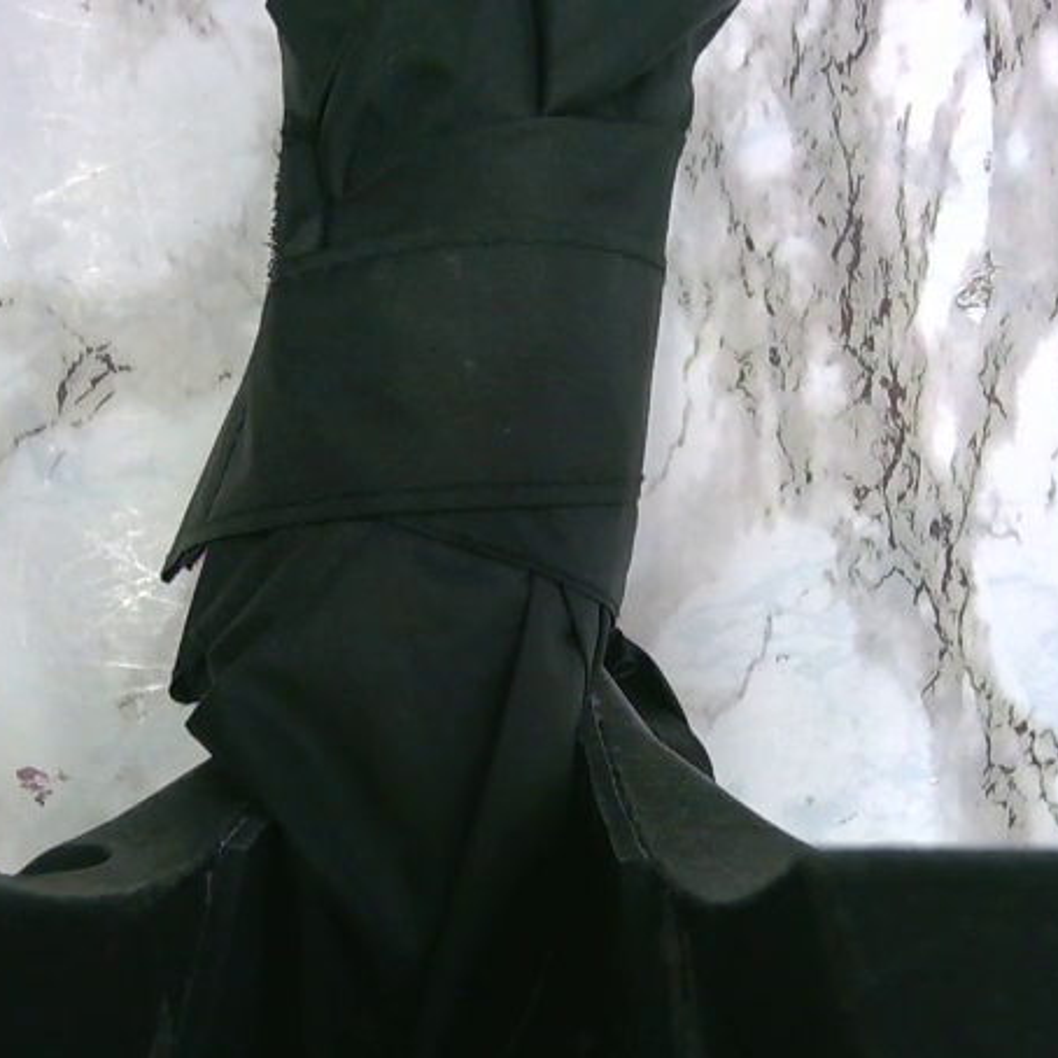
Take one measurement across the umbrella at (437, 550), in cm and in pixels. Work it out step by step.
Real span: about 5.3 cm
Opposite edges: (182, 527), (625, 568)
Apparent span = sqrt((625 - 182)^2 + (568 - 527)^2) = 445 px
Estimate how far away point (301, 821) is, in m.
0.085
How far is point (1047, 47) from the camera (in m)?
0.154
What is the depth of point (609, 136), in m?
0.100
